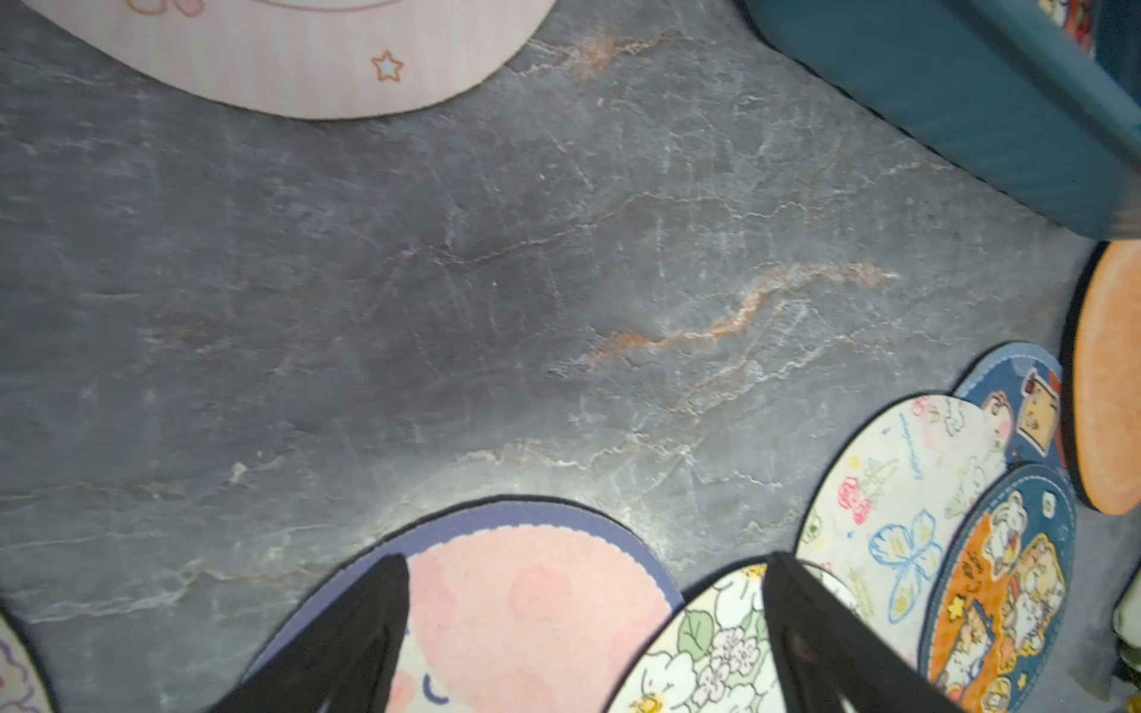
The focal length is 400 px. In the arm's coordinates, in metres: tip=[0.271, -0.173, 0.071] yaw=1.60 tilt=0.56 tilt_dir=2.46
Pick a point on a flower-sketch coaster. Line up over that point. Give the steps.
Flower-sketch coaster: pixel (909, 476)
Spot straight below the gripper: (516, 488)
Error right in the image ≈ 0.222 m
Error up in the image ≈ -0.023 m, after correcting for the viewing angle (in raw pixels, the point is above the landing spot)
Image right, in the arm's axes = (cos(yaw), sin(yaw)) = (cos(1.60), sin(1.60)) = (-0.029, 1.000)
Image up, in the arm's axes = (-sin(yaw), cos(yaw)) = (-1.000, -0.029)
Move = error right × image right + error up × image up = 0.222 × (-0.029, 1.000) + (-0.023) × (-1.000, -0.029) = (0.017, 0.223) m
Target = tip + move = (0.271, -0.173) + (0.017, 0.223) = (0.288, 0.050) m
Distance to move = √(0.017² + 0.223²) = 0.224 m
Lined up to begin with (within 0.02 m)? 0.224 ≥ 0.02, so no
